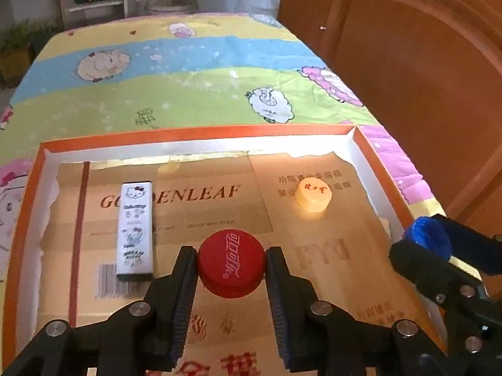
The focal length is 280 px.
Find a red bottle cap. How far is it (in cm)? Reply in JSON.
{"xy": [231, 259], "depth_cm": 11.5}
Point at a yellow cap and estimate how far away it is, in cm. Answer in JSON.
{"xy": [313, 195], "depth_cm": 22.6}
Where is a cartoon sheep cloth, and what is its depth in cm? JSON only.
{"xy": [267, 102], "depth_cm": 33.0}
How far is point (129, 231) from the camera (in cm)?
18.6
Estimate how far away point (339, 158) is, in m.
0.272
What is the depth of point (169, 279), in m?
0.096
